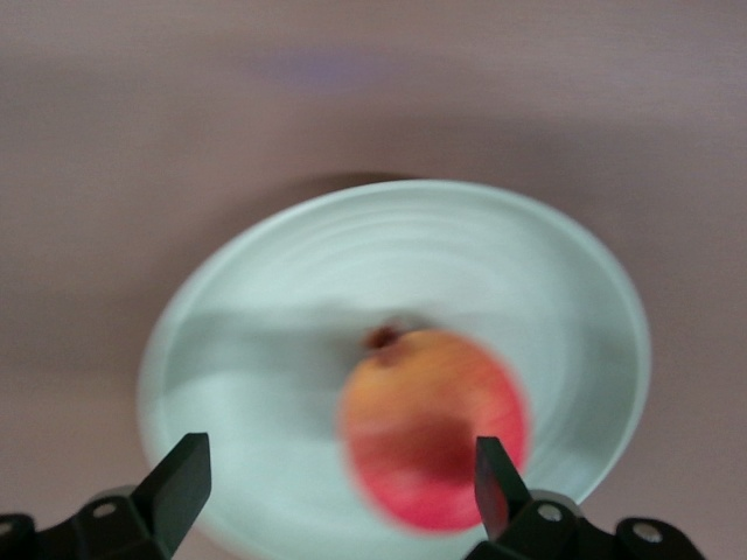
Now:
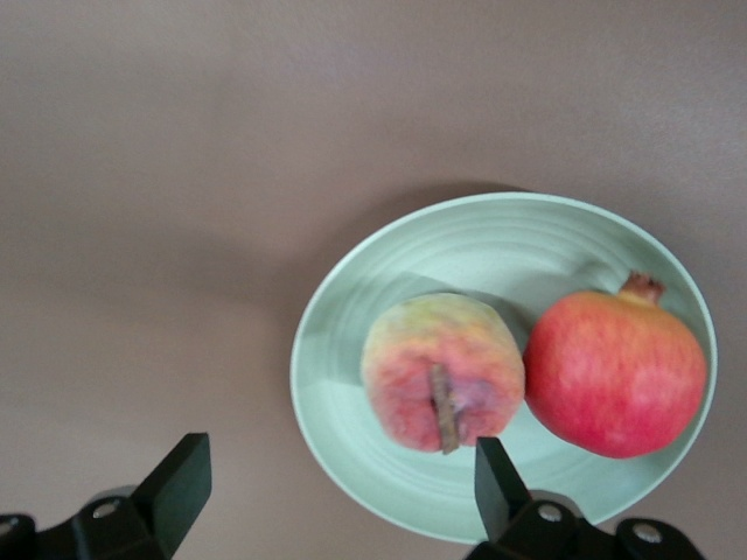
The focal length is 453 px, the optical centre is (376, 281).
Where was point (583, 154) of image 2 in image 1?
[463, 126]
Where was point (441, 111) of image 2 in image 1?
[276, 102]
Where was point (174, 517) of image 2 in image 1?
on the gripper
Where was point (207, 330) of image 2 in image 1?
[63, 420]
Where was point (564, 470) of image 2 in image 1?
hidden
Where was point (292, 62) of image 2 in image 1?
[59, 70]
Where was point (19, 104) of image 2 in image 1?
out of view
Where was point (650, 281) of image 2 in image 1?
moved
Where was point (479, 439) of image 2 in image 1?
on the gripper
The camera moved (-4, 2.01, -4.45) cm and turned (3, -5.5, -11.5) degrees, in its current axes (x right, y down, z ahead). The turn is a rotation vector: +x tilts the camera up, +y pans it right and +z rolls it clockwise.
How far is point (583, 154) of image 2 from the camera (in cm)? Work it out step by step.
Match in image 1: (463, 126)
Lens distortion: small
Without the rotation = (463, 126) rotated by (-3, 5.5, 11.5) degrees = (535, 173)
Parallax in x = 535 − 583 = -48 px
Pixels from centre = 535 − 376 = 159 px
Depth = (focal length × move right − pixels from centre × move ahead) ÷ parallax = (453 × (-4) − 159 × (-4.45)) ÷ (-48) = (-1812 − (-707.55)) ÷ (-48) = -1104.45 ÷ (-48) = 23.0 cm
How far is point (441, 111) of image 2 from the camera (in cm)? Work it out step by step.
Match in image 1: (276, 102)
Lens distortion: small
Without the rotation = (276, 102) rotated by (-3, 5.5, 11.5) degrees = (356, 119)
Parallax in x = 356 − 441 = -85 px
Pixels from centre = 356 − 376 = -20 px
Depth = (focal length × move right − pixels from centre × move ahead) ÷ parallax = (453 × (-4) − (-20) × (-4.45)) ÷ (-85) = (-1812 − 89) ÷ (-85) = -1901 ÷ (-85) = 22.4 cm
